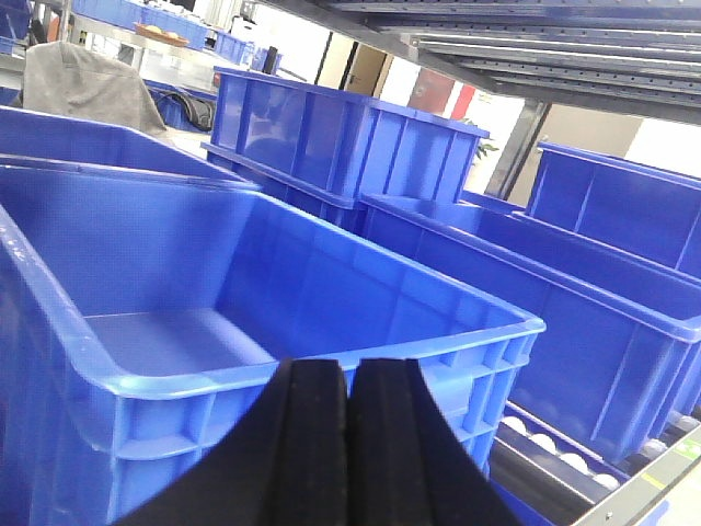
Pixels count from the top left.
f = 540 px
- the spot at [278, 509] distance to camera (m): 0.07
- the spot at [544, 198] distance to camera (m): 1.06
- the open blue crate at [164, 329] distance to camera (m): 0.60
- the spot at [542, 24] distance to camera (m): 0.89
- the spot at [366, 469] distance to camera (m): 0.08
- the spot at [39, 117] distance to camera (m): 0.87
